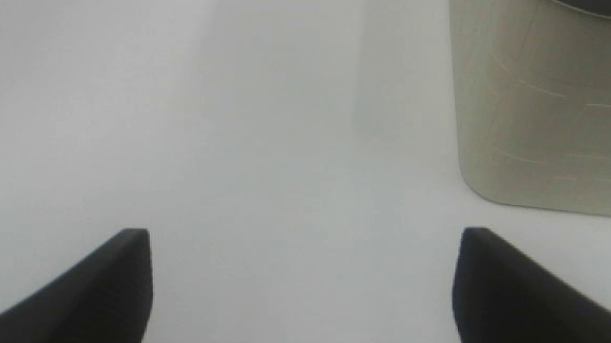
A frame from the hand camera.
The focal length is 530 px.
Which way, and how far, should the hand shift sideways to be centered on the beige bin at pixel x=542, y=95?
(a) right 137 mm
(b) left 137 mm

a

how much further forward from the gripper tips to the beige bin at pixel x=542, y=95
(a) 110 mm
(b) 180 mm

b

